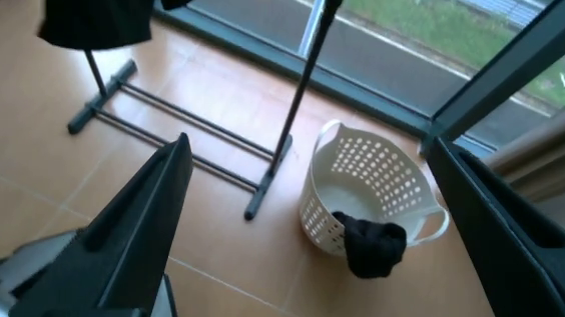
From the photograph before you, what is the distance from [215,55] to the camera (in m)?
1.461

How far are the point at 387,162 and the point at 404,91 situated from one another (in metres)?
0.469

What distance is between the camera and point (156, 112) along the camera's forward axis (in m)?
1.321

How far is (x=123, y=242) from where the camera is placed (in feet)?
0.418

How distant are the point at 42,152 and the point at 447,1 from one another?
1495 mm

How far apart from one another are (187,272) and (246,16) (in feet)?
3.580

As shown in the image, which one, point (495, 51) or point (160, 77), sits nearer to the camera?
point (495, 51)

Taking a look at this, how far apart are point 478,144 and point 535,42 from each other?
0.550m

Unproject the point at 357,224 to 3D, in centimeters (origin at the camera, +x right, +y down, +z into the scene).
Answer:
(25.2, 22.3, 107.8)

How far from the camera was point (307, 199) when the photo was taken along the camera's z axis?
41.41 inches

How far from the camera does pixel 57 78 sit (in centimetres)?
130.9

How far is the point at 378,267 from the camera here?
90.6 cm

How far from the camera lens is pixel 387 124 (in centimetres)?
149.1

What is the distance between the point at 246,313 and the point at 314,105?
0.884m

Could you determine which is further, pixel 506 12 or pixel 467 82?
pixel 467 82

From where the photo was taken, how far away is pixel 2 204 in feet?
3.434

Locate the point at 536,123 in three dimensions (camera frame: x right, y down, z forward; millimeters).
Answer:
(1014, -140, 1257)

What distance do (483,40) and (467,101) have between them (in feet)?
0.741

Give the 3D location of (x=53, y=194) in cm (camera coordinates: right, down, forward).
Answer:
(-78.3, 12.4, 109.8)

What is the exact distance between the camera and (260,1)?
4.431ft

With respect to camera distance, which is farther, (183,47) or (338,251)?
(183,47)
